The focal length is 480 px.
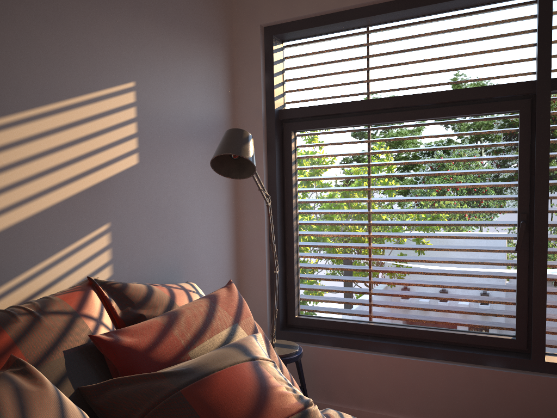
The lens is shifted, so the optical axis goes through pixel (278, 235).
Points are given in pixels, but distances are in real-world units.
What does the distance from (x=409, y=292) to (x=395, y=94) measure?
1137 millimetres

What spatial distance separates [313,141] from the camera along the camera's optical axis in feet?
9.79

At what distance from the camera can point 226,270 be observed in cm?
295

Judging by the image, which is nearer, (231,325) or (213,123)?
(231,325)

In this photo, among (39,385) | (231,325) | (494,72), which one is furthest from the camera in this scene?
(494,72)

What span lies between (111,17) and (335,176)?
148 cm

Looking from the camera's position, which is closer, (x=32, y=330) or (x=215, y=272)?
(x=32, y=330)

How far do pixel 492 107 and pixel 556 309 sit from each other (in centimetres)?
109

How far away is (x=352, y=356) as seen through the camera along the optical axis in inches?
110

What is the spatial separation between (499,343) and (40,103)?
244cm

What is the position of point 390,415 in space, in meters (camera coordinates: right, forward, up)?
(0.63, 2.71, -1.01)

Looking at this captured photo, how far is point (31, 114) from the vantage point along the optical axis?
1.77 metres

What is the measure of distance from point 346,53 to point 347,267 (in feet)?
4.19

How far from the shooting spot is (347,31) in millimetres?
2832

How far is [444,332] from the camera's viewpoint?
268 centimetres

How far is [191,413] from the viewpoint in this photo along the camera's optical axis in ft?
4.22

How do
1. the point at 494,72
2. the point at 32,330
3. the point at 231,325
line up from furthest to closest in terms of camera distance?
the point at 494,72, the point at 231,325, the point at 32,330

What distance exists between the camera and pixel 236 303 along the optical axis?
1.97 metres

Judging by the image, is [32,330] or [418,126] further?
[418,126]

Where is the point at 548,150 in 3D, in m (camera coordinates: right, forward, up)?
(1.30, 2.31, 0.41)

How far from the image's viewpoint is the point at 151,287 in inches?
78.3

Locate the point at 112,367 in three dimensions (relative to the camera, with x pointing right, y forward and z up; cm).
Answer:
(-53, 153, -42)

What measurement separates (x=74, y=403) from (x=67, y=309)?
34 centimetres
